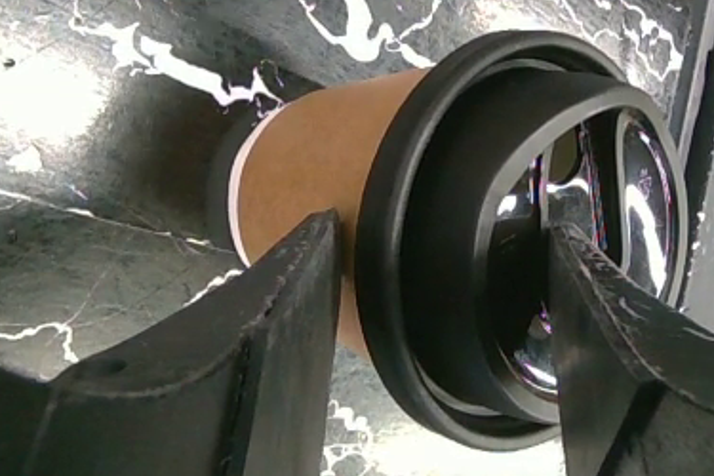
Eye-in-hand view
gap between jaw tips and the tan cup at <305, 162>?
3.8 centimeters
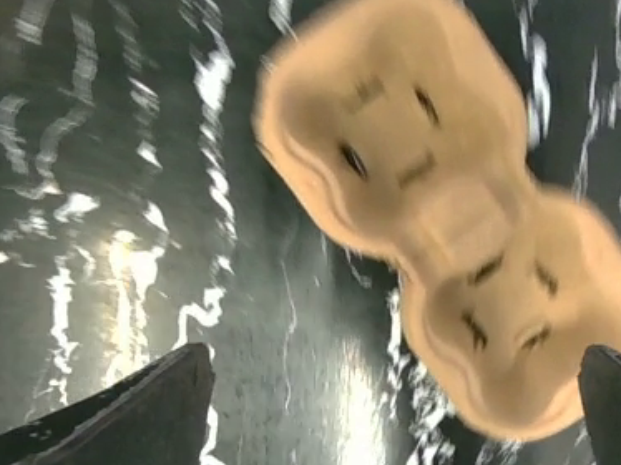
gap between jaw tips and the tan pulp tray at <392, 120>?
20.0 centimeters
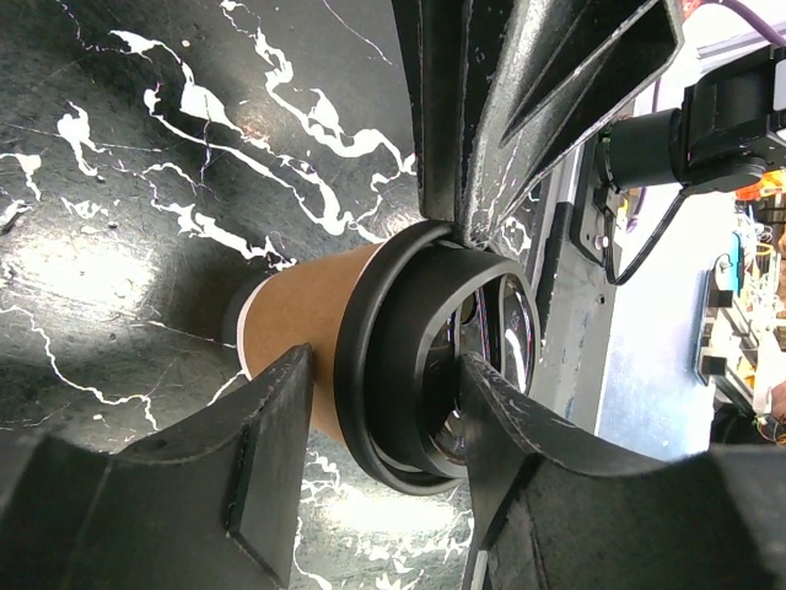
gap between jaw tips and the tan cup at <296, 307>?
3.8 centimeters
